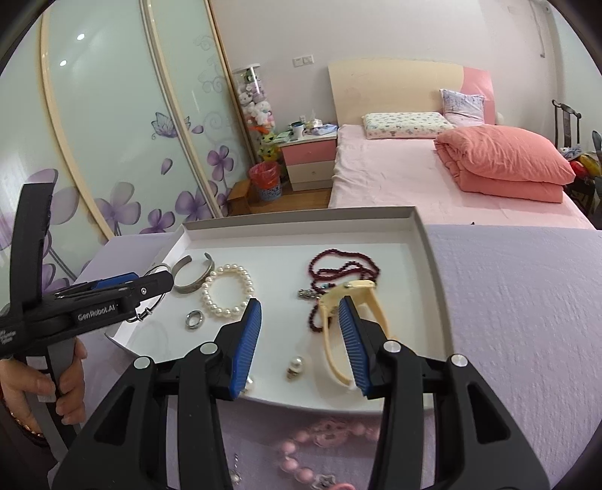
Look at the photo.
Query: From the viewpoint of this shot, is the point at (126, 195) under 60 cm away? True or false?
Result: false
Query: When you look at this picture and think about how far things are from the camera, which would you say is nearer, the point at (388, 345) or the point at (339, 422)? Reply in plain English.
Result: the point at (388, 345)
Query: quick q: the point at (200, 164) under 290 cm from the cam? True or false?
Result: true
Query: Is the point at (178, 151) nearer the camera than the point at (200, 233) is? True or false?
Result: false
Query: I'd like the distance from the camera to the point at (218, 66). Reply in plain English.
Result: The depth is 149.0 cm.
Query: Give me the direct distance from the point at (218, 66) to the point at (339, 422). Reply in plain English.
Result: I'd say 228.9 cm.
